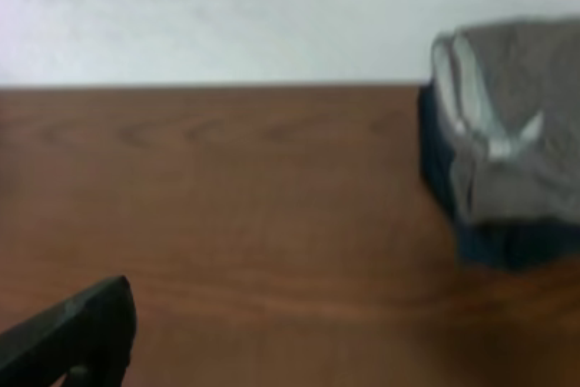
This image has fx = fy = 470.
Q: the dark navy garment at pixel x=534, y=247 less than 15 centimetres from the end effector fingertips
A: no
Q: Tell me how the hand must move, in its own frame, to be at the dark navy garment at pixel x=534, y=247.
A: right: 15.7 centimetres / down: 18.8 centimetres / forward: 27.1 centimetres
